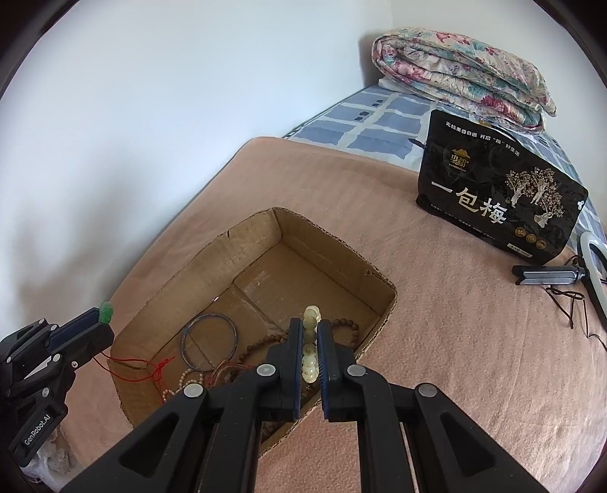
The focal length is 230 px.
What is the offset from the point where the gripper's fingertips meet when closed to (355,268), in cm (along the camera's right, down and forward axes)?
(4.5, -3.2, 8.2)

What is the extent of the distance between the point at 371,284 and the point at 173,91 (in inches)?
15.66

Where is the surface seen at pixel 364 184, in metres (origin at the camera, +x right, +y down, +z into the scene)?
(0.091, -0.122, 0.339)

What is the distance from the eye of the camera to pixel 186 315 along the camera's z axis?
238 mm

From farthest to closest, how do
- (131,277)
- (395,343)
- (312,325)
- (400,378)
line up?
(131,277) > (395,343) > (400,378) > (312,325)

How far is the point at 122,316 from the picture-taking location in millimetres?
260

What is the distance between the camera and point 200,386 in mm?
66

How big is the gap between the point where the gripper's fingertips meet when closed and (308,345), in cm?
1.3

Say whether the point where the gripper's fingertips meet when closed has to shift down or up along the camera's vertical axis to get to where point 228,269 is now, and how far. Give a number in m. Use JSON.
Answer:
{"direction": "up", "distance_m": 0.029}

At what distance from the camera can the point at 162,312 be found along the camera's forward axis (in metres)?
0.211

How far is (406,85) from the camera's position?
62.4 cm

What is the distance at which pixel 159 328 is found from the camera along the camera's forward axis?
0.215 metres

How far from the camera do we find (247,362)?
213mm

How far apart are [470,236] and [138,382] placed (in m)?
0.458

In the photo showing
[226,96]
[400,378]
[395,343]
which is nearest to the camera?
[400,378]

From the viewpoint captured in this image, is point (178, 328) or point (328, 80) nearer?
point (178, 328)

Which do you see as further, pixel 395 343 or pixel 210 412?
pixel 395 343

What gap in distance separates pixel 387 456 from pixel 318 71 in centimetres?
74.1

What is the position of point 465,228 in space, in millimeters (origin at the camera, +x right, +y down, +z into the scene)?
(227, -49, 272)

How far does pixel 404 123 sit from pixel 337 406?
641 mm

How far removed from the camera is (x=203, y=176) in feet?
1.266

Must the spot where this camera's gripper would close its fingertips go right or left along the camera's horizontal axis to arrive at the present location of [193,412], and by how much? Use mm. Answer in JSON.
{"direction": "left", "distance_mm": 35}

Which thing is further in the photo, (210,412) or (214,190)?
(214,190)

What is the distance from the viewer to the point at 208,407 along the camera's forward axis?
0.062 meters

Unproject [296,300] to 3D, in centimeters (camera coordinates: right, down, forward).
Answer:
(-1.0, 3.9, 24.5)

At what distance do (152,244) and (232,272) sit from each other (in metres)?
0.207

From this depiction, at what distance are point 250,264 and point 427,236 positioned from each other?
230 mm
